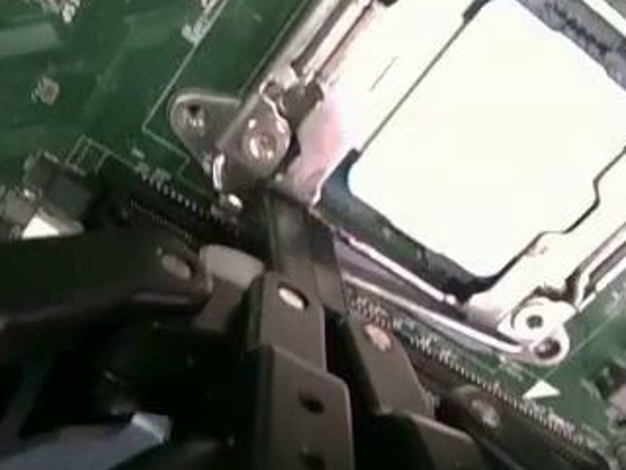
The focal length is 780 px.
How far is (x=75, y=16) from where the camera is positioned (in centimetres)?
13.8

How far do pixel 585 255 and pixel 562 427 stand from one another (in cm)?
5.2

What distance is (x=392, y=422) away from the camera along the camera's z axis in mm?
101

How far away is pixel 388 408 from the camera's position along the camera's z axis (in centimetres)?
10.6

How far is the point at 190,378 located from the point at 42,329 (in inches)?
1.08

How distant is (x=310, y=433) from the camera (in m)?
0.09

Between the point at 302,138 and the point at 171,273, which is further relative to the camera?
the point at 302,138

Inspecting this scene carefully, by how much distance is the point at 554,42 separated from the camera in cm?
14.0

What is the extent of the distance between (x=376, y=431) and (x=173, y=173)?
0.07 meters

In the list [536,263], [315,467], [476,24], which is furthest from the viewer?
[536,263]

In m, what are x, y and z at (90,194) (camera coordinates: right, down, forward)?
(-0.040, -0.007, 0.137)

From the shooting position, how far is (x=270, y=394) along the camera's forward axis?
0.293 ft

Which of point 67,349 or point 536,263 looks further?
point 536,263

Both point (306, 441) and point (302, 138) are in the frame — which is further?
point (302, 138)

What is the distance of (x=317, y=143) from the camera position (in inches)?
5.75

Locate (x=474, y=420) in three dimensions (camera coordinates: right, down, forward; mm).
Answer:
(24, 28, 116)

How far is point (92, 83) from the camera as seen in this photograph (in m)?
0.14

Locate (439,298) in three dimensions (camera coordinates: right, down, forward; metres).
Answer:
(0.026, 0.014, 0.167)

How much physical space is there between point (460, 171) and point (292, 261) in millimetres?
38

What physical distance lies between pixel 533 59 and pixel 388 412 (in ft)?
0.23

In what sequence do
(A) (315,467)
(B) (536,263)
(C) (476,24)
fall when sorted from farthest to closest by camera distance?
(B) (536,263) → (C) (476,24) → (A) (315,467)

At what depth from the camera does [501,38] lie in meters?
0.14
